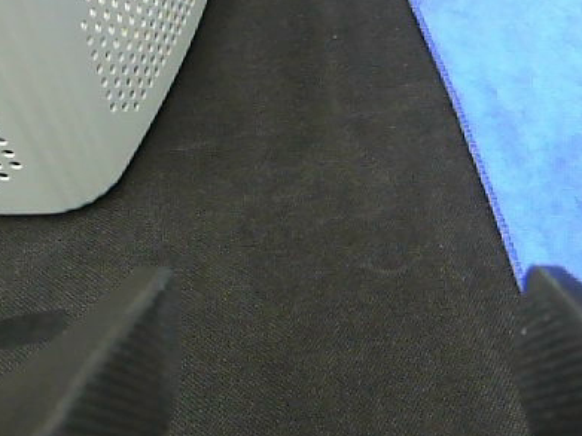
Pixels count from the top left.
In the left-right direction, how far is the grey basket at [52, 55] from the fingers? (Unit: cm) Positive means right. -13.5
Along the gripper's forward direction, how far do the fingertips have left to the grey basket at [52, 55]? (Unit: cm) 23.8
